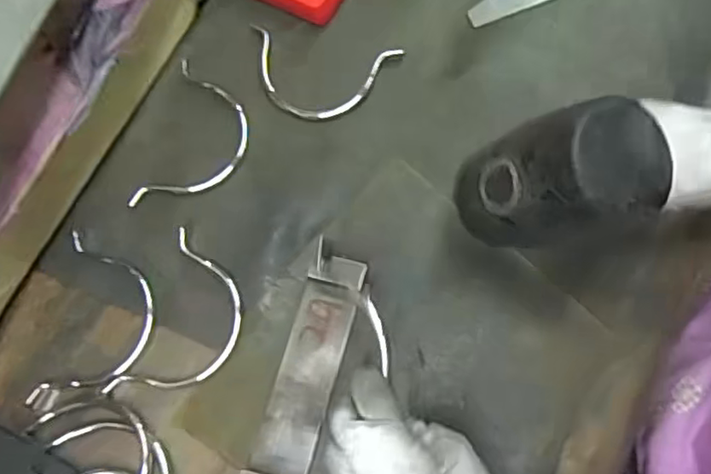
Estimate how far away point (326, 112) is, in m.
0.481
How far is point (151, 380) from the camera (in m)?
0.430
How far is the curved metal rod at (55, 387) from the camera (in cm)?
44.3
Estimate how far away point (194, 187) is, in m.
0.474
